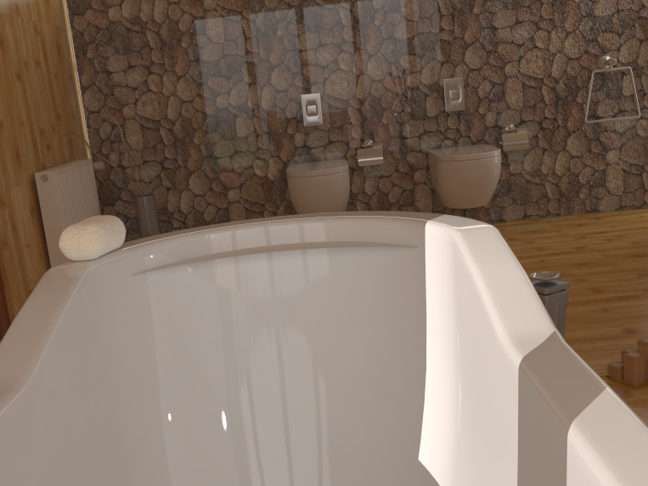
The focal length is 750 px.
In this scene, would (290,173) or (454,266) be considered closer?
(454,266)

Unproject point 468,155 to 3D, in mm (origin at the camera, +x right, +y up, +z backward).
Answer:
(807, 493, -4280)

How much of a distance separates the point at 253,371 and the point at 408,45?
11.1ft

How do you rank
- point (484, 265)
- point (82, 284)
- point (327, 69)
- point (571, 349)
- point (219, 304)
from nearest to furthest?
1. point (571, 349)
2. point (484, 265)
3. point (82, 284)
4. point (219, 304)
5. point (327, 69)

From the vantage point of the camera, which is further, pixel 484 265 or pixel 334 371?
pixel 334 371

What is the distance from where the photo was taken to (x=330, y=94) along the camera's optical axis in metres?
4.70

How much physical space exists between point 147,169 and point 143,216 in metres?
0.48

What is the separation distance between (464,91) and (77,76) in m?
2.41

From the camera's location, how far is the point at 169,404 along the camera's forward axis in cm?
160

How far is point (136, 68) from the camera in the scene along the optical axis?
183 inches

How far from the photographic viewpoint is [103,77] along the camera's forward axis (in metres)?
4.66

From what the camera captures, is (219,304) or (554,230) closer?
(219,304)

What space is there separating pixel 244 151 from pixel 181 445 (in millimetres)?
3330

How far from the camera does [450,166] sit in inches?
171

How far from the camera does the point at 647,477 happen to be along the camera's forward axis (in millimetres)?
714

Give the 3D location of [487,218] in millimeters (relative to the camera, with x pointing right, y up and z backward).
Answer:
(1038, 154, -4872)

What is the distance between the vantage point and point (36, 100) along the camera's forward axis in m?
3.97

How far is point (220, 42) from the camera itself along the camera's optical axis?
4623 millimetres

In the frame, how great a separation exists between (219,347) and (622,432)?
103cm

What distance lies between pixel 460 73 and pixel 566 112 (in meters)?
0.70

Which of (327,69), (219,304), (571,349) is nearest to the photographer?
(571,349)

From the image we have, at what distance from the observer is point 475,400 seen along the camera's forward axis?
1298 mm

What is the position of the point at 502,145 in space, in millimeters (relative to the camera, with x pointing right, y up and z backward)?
(1111, 607, -4776)
